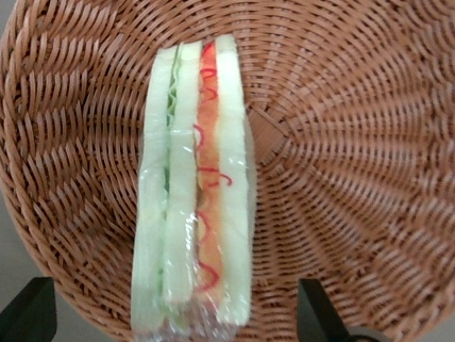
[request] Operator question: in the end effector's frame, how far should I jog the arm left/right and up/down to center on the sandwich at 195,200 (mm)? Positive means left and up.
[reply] -6, 28
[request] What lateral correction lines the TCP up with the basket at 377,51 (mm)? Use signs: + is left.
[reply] -112
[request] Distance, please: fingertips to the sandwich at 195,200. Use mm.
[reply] 36
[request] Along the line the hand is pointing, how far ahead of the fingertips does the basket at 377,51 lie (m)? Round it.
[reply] 0.10
